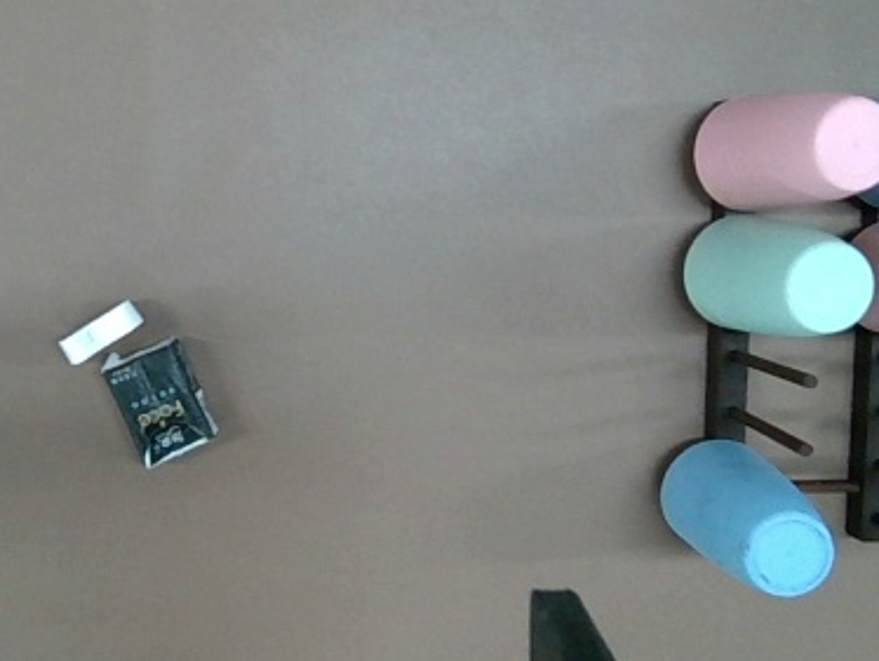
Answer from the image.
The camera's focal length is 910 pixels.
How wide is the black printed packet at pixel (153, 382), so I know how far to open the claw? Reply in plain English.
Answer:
To fit around the black printed packet at pixel (153, 382), the fingers should spread 5.5 centimeters.
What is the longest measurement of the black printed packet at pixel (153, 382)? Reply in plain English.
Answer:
The span of the black printed packet at pixel (153, 382) along its longest direction is 7.7 centimeters.
